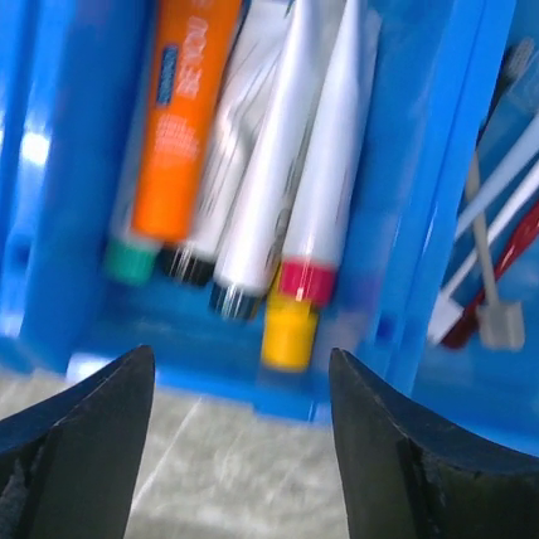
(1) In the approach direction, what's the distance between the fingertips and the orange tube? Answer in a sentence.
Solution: It's 17.6 centimeters.
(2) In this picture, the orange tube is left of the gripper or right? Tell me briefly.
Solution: Left, that's it.
